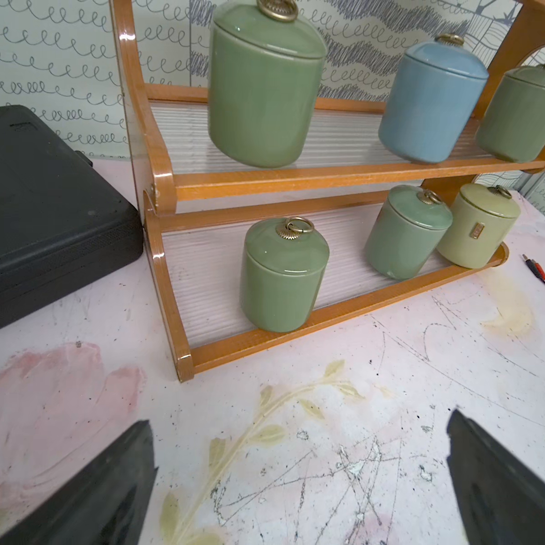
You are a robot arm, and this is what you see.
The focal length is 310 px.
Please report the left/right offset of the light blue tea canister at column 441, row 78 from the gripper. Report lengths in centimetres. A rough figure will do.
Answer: 11 cm to the right
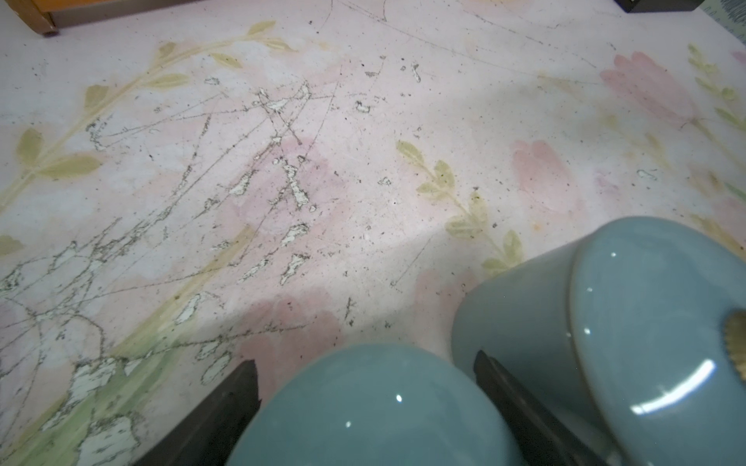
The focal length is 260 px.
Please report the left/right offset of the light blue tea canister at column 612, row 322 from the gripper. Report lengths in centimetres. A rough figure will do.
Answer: 7 cm to the right
